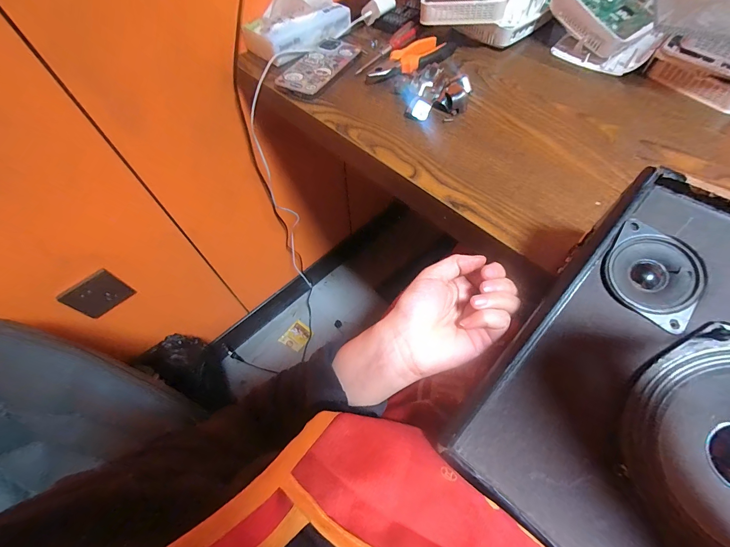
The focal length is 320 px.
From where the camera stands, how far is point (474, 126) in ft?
1.32

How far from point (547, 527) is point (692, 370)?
0.403ft

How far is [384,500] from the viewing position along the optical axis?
0.16 m

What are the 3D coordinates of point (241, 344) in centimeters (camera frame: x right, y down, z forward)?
(-39.1, 22.7, 101.7)

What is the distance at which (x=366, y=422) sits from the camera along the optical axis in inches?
8.30

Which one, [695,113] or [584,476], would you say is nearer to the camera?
[584,476]

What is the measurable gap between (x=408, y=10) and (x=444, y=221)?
1.331 feet

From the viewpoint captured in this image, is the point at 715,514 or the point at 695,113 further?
the point at 695,113

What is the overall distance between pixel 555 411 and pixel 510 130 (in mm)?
334

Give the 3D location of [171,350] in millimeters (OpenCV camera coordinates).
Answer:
(-454, 180, 755)

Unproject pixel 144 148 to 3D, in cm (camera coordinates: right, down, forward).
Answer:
(-33.2, -18.8, 48.3)

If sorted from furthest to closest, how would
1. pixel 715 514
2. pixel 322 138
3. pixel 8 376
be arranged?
1. pixel 322 138
2. pixel 8 376
3. pixel 715 514

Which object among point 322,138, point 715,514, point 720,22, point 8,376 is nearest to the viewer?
point 715,514

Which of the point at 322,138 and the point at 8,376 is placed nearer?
the point at 8,376

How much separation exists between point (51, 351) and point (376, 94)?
0.71m

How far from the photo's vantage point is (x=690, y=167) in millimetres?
353

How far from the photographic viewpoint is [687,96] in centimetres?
40.7

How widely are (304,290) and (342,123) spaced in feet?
2.38

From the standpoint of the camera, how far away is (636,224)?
209mm

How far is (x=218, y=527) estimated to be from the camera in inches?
4.79

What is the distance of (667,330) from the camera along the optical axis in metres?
0.19

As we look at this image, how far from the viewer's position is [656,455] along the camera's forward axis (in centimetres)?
18.0

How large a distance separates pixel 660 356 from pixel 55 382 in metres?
0.82
